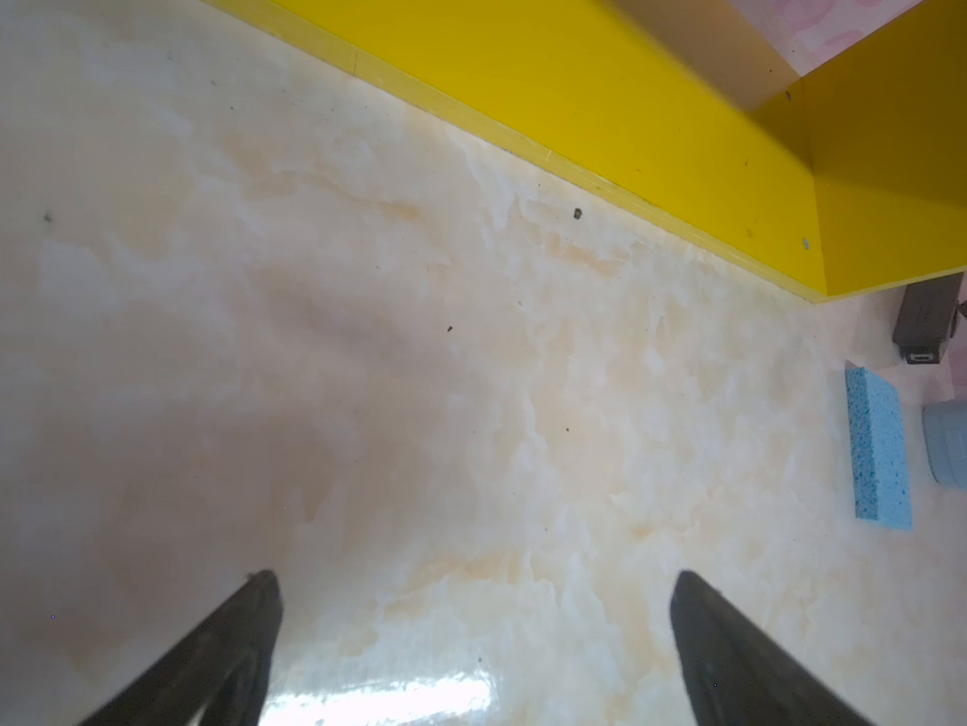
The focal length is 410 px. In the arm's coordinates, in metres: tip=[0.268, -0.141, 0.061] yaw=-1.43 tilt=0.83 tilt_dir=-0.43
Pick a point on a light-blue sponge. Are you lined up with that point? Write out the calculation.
Light-blue sponge: at (876, 406)
Spot straight below the gripper: (386, 549)
Error right in the picture ≈ 0.426 m
Error up in the picture ≈ 0.065 m
Picture right, in the arm's axes = (cos(yaw), sin(yaw)) = (cos(-1.43), sin(-1.43)) = (0.140, -0.990)
Picture up, in the arm's axes = (-sin(yaw), cos(yaw)) = (0.990, 0.140)
Move = error right × picture right + error up × picture up = 0.426 × (0.140, -0.990) + 0.065 × (0.990, 0.140) = (0.124, -0.413) m
New position = tip + move = (0.268, -0.141) + (0.124, -0.413) = (0.392, -0.554) m
Length of the move = √(0.124² + (-0.413)²) = 0.431 m
Lined up (within 0.02 m)? 0.431 ≥ 0.02, so no
